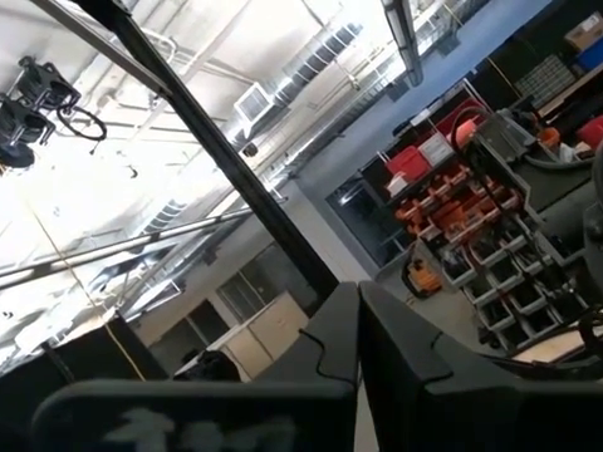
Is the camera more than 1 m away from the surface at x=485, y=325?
yes
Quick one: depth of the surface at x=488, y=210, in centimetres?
217.4 cm
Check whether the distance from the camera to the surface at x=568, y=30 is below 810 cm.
yes
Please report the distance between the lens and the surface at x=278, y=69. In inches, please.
162.4 in
